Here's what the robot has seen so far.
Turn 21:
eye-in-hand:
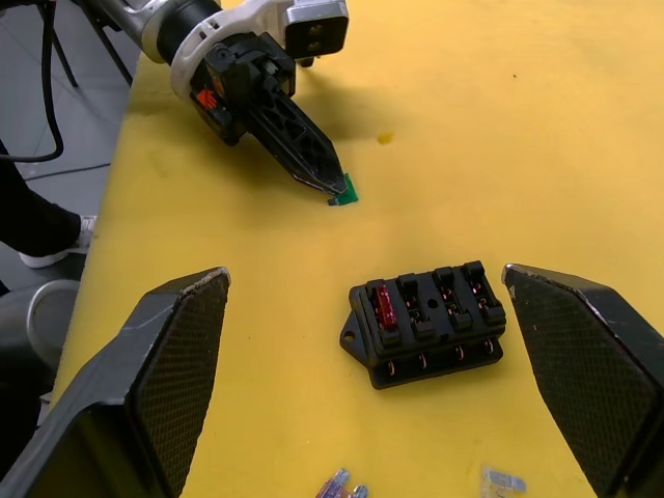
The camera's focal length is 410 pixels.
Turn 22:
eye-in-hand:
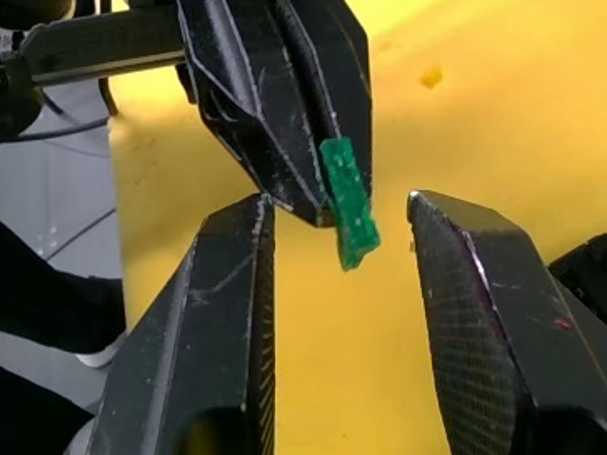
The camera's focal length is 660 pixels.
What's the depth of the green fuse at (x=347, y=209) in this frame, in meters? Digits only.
0.099
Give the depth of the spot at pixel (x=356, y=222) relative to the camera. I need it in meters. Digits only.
0.098
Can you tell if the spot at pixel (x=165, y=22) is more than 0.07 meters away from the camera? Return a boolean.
true
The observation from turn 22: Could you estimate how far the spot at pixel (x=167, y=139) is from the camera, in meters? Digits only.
0.373
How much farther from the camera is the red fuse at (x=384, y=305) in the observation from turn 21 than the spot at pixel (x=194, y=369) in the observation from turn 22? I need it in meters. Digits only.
0.110
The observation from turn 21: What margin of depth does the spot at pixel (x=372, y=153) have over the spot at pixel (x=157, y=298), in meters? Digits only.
0.194
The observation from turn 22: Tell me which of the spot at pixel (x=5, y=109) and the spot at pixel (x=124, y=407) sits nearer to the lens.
spot at pixel (x=124, y=407)
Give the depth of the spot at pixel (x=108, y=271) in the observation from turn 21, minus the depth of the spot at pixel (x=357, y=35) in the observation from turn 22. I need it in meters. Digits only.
0.095
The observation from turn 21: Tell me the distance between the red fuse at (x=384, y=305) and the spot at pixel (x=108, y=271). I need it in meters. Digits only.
0.156
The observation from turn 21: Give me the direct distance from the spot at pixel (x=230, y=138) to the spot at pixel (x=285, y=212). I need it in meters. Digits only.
0.064
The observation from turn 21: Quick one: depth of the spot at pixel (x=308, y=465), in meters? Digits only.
0.170
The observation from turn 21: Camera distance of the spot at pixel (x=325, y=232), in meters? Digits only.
0.236
